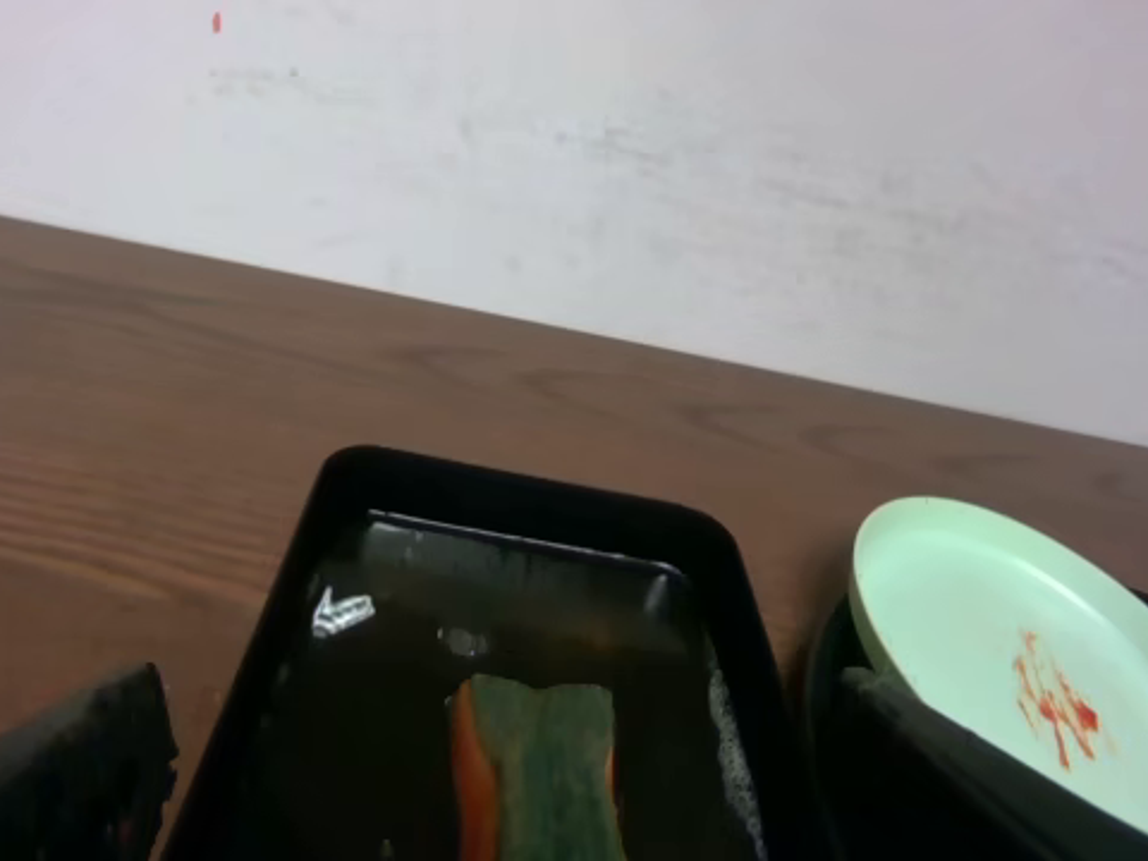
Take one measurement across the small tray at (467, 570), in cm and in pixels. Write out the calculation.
Actual size ≈ 19.6 cm
Edges: (247, 654), (771, 654)
Apparent size = 771 - 247 = 524 px
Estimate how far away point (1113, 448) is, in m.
0.640
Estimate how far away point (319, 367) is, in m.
0.485
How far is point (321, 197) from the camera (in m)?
0.565
